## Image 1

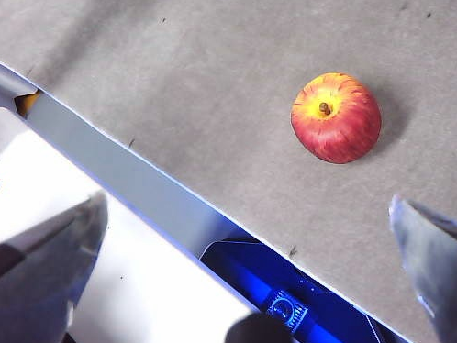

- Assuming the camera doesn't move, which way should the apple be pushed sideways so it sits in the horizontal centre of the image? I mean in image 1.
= left
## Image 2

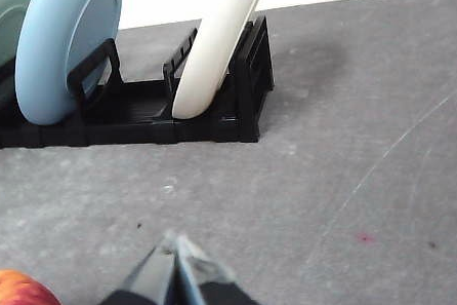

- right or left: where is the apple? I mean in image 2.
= left
